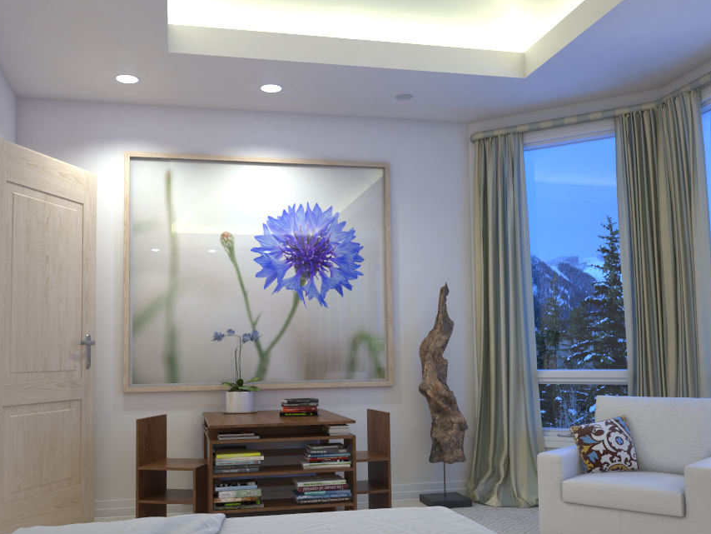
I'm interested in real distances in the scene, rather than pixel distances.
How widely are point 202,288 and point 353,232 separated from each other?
40.6 inches

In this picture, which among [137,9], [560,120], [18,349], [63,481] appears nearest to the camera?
[137,9]

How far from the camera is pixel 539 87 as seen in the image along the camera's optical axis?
4.45 m

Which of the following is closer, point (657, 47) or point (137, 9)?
point (137, 9)

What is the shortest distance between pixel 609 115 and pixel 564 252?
2.86 feet

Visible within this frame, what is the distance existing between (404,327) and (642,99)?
2.01m

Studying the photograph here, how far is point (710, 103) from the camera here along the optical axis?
4.14 meters

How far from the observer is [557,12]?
407 cm

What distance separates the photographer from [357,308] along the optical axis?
4754 mm

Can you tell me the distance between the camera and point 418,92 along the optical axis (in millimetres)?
4486

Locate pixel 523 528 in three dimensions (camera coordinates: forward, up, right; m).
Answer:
(3.89, -1.39, 0.89)

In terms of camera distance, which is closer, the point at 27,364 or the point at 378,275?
the point at 27,364

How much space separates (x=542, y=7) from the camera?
410 centimetres

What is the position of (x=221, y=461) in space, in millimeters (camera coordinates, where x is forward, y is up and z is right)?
(3596, -961, -666)

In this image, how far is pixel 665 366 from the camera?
14.1 feet

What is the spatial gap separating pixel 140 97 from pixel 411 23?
166 centimetres

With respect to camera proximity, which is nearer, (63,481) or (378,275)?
(63,481)

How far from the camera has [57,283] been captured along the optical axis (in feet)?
12.9

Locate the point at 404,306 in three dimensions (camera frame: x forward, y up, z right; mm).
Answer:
(4842, -258, 319)

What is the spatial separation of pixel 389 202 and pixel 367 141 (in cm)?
43

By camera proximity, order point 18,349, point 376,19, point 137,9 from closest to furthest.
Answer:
point 137,9 < point 18,349 < point 376,19

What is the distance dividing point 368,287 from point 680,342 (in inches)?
73.7

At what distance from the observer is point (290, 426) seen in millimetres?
3875
